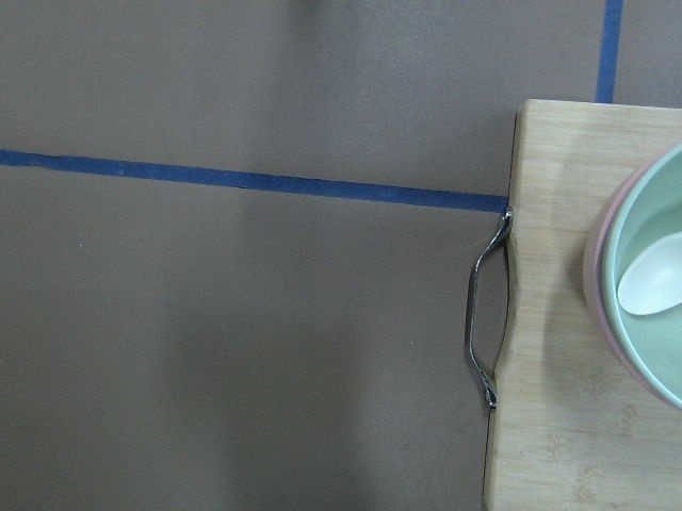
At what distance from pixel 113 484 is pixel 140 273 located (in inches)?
5.33

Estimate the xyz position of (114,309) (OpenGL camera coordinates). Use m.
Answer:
(-0.143, -0.035, -0.310)

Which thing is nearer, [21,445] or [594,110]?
[594,110]

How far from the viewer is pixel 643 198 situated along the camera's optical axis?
22.8 centimetres

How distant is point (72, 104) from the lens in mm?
311

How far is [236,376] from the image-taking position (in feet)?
1.004

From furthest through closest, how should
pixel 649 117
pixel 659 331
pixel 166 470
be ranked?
pixel 166 470 → pixel 649 117 → pixel 659 331

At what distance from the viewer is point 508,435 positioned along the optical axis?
0.927 feet

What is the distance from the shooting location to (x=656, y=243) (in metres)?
0.243

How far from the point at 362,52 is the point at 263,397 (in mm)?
221

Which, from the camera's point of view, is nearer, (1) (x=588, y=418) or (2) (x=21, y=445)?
(1) (x=588, y=418)

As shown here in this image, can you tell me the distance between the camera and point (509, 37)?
296 mm

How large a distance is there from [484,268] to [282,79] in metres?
0.169

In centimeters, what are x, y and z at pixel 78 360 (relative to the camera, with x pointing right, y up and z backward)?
(-16.7, -6.7, -31.1)

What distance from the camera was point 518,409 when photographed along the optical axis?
28.2cm

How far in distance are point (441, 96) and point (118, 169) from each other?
0.673ft

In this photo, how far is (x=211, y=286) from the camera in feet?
1.006

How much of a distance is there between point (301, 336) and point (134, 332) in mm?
105

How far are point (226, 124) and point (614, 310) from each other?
23.5cm

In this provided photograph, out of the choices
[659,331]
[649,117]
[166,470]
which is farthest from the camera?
[166,470]

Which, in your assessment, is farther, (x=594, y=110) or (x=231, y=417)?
(x=231, y=417)

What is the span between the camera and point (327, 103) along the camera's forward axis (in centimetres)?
30.2

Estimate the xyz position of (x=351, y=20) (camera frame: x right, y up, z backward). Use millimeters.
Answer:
(5, 143, -301)
